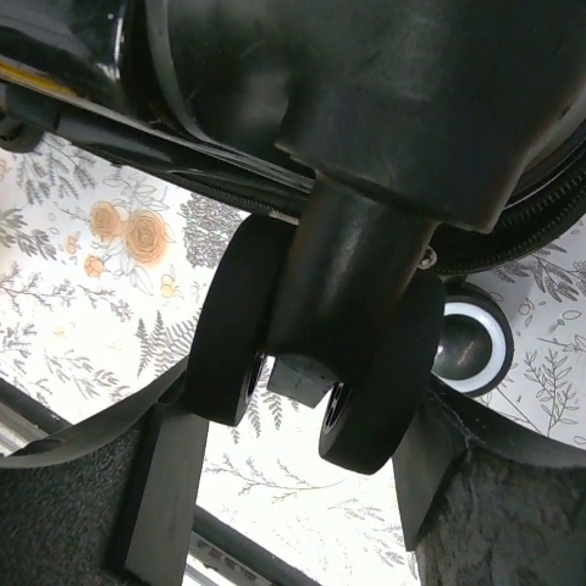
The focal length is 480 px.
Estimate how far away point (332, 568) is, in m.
0.332
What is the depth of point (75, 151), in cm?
37.6
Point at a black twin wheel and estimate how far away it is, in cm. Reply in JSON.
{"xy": [370, 368], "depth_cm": 9.3}
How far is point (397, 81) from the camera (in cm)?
7.2
